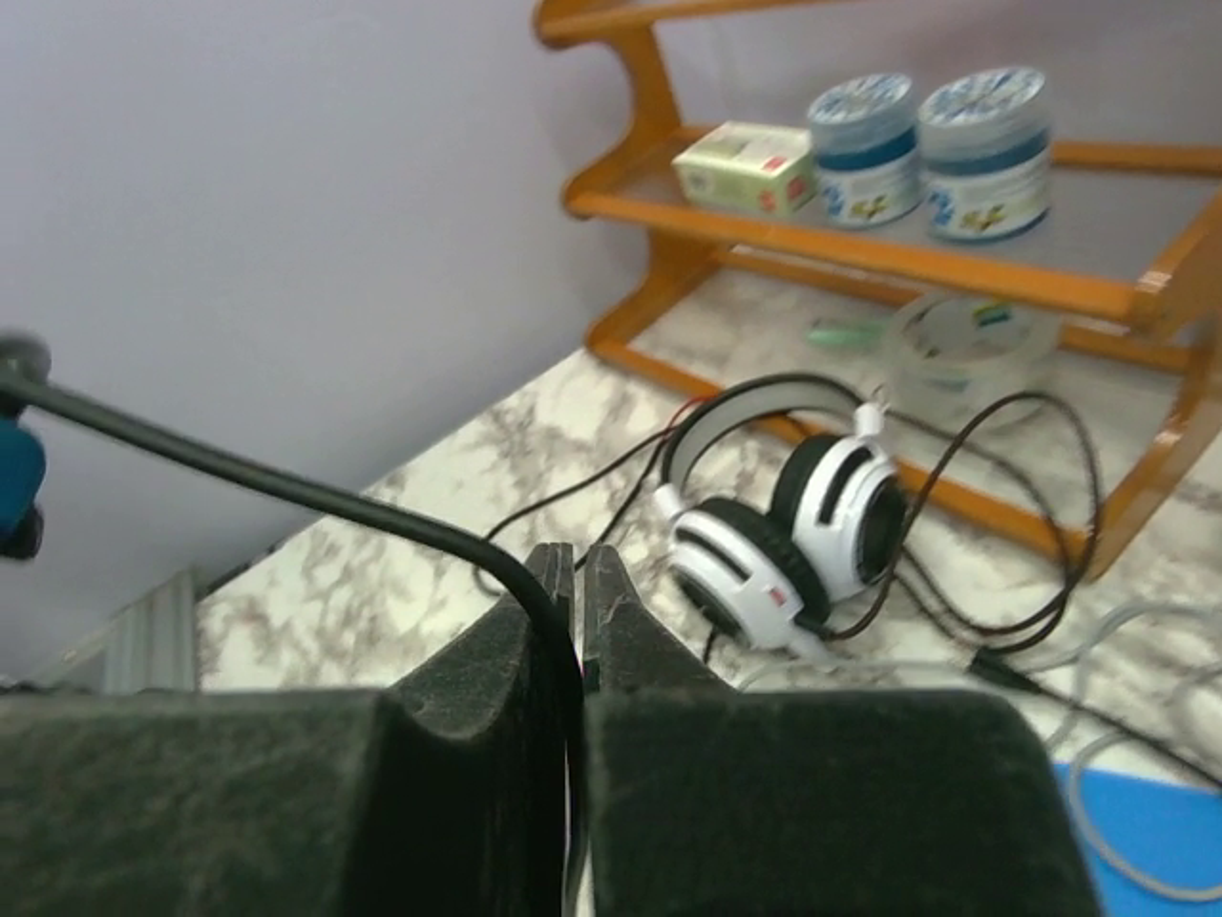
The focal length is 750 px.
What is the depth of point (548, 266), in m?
0.80
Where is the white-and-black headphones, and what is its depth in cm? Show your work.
Pixel: (766, 577)
Endpoints: (671, 548), (897, 485)
Size in pixels = sqrt((897 - 671)^2 + (548 - 485)^2) = 235 px
Actual size ≈ 13.3 cm
Distance from the camera = focal length * actual size / size in pixels = 750 * 13.3 / 235 = 42.4 cm
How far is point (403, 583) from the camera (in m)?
0.64
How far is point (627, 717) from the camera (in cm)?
3.2
